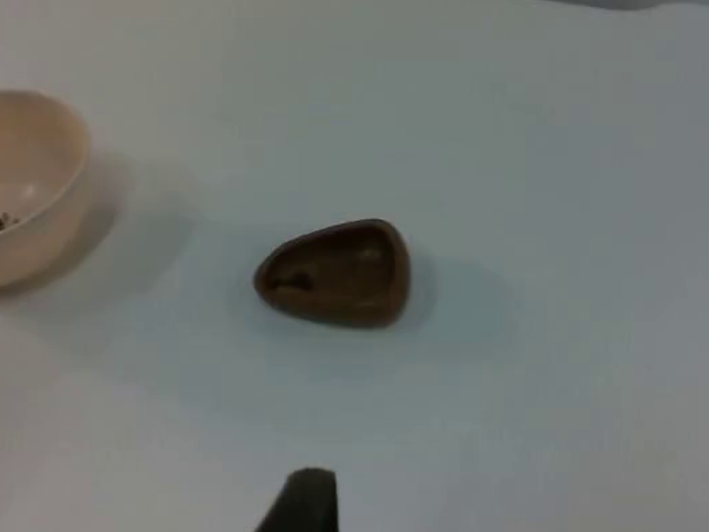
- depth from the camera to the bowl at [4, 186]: 0.58 meters
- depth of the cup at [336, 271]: 0.51 meters
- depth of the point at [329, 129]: 0.63 meters
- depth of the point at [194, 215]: 0.57 meters
